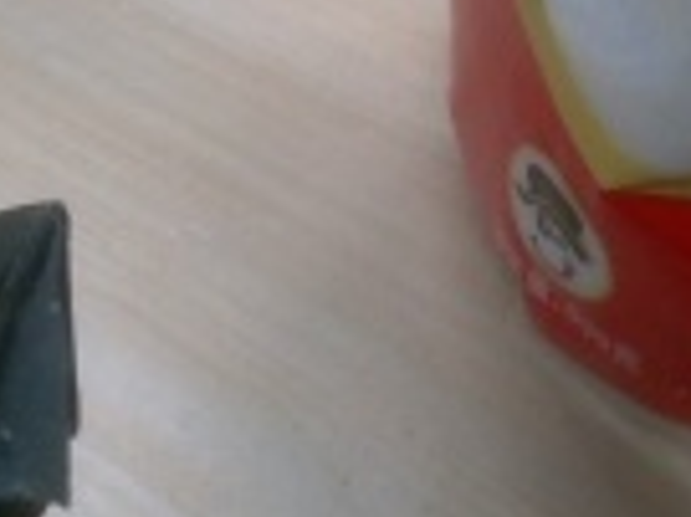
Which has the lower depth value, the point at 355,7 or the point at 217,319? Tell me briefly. the point at 217,319
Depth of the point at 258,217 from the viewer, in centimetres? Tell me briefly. Close to 19.6 cm.
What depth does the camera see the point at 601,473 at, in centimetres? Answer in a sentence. I'd estimate 16.8 cm.
